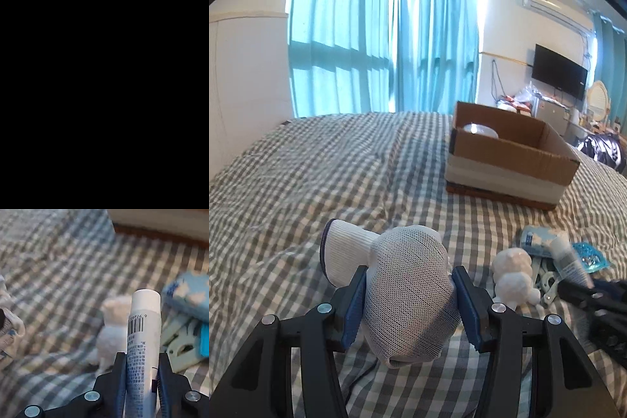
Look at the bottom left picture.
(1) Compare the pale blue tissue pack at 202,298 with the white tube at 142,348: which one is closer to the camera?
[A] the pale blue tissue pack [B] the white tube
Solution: B
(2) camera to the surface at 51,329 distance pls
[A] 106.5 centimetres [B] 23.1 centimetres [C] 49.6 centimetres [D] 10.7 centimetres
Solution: B
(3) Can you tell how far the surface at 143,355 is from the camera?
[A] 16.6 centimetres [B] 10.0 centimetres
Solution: B
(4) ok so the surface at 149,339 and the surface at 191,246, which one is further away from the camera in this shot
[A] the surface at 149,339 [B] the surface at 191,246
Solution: B
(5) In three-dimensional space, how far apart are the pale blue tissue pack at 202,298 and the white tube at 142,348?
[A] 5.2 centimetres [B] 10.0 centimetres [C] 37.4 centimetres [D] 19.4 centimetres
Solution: B
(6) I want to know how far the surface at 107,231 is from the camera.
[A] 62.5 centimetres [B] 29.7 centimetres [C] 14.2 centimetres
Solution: B
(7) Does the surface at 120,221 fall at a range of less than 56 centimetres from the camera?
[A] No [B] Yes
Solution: B
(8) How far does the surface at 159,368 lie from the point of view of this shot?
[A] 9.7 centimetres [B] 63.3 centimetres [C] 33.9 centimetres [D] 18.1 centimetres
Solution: A
